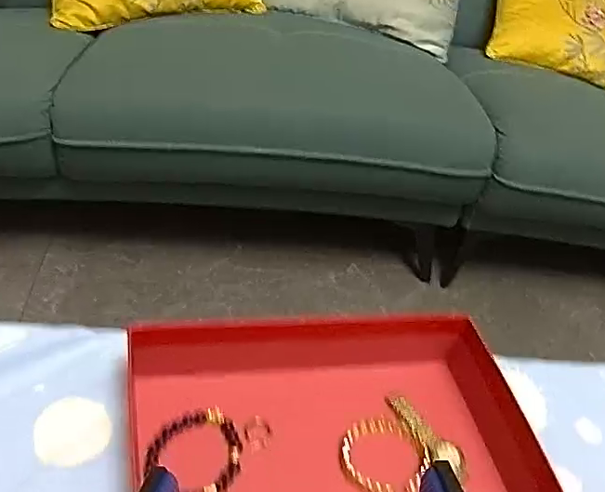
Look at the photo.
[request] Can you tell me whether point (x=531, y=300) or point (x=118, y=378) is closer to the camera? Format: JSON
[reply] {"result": "point (x=118, y=378)"}
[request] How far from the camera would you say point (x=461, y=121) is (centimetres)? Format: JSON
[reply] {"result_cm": 92.3}
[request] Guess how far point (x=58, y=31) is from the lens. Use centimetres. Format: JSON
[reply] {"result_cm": 96.5}
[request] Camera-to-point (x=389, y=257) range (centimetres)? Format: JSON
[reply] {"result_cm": 120.4}
